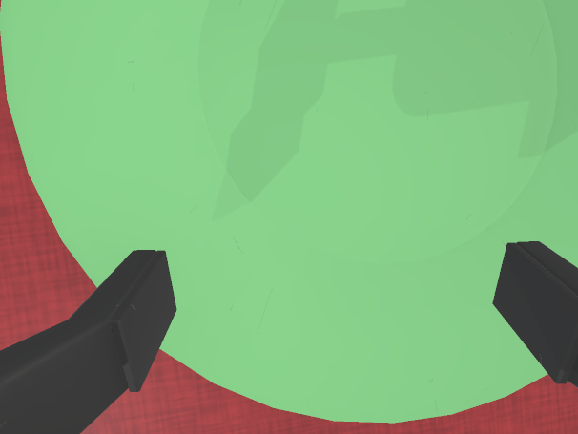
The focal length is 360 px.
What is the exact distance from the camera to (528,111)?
14.8 cm

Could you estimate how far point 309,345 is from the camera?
0.130m

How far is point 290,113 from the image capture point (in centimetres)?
13.6

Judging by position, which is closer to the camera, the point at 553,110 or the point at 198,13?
the point at 198,13

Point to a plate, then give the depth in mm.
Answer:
(319, 172), 138 mm

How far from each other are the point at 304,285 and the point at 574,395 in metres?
0.139

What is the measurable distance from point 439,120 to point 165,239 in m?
0.114

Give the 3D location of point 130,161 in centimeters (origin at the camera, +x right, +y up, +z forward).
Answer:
(-5.3, 1.8, 12.1)

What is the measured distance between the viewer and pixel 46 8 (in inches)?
4.31

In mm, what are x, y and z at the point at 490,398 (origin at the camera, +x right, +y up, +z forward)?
(75, -67, 133)

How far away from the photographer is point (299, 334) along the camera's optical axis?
131mm

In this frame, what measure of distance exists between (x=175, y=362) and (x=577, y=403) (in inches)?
7.07

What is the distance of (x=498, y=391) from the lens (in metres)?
0.133

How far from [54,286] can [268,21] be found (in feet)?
0.408

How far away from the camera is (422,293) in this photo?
14.2 cm

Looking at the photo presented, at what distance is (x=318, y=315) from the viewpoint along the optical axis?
0.134 metres
